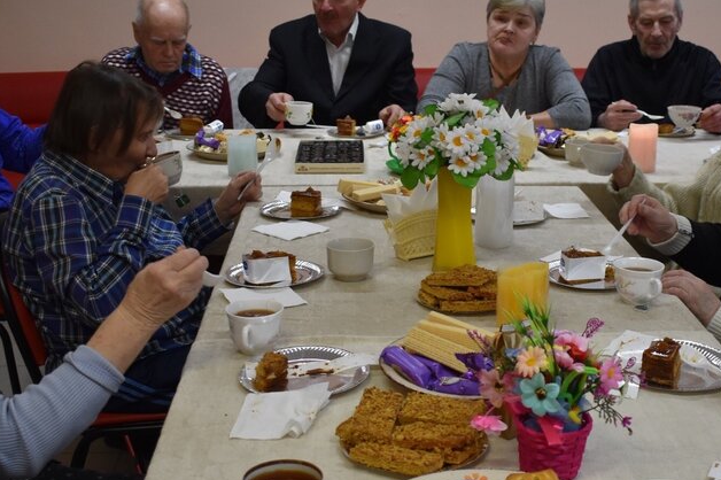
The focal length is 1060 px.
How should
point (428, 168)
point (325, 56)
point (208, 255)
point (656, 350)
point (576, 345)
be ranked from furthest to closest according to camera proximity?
point (325, 56)
point (208, 255)
point (428, 168)
point (656, 350)
point (576, 345)

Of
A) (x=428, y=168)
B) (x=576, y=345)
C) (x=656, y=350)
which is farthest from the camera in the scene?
(x=428, y=168)

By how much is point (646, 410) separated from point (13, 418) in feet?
3.26

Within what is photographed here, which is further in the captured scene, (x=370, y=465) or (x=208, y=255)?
(x=208, y=255)

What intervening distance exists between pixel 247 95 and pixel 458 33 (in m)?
1.61

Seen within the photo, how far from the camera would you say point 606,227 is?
113 inches

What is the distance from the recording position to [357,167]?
11.6ft

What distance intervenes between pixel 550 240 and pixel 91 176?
1.15 m

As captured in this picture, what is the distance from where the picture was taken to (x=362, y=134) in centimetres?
437

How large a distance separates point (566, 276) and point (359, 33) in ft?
9.56

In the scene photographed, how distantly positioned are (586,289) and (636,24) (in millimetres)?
2947

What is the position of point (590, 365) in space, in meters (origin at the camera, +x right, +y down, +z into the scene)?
(0.31, 0.17, 1.40)

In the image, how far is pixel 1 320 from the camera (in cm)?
337

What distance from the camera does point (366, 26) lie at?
506cm

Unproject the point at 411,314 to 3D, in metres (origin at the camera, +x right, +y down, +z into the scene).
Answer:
(0.11, 0.15, 2.16)

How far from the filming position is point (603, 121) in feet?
14.6

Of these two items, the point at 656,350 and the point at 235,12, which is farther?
the point at 235,12

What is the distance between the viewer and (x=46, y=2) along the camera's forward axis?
5.83 metres

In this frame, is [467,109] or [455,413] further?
[467,109]

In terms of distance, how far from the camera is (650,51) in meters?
4.95

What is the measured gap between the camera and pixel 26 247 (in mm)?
2294

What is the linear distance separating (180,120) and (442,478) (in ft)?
10.4

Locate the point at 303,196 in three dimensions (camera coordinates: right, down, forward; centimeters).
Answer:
(-16, -12, 296)
